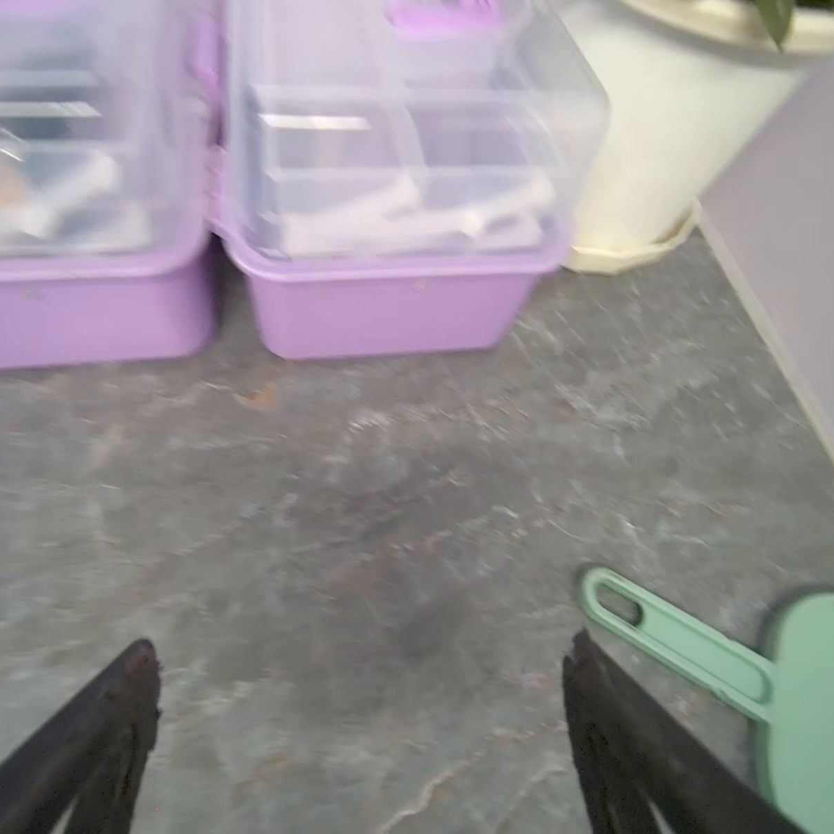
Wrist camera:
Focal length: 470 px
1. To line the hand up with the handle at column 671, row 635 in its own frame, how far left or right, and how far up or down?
0.140 m to the right, then 0.091 m down
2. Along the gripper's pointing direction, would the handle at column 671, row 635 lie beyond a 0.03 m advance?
yes
